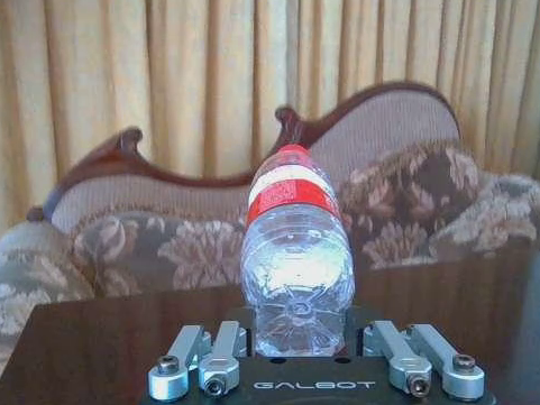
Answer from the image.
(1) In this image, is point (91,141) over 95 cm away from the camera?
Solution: Yes
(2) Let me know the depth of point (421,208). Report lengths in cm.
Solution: 155.1 cm
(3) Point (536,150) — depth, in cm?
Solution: 277.5 cm
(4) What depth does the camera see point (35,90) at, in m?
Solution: 1.858 m
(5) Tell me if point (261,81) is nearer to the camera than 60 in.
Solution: No
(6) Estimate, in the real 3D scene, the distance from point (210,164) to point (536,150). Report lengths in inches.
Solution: 81.7 in
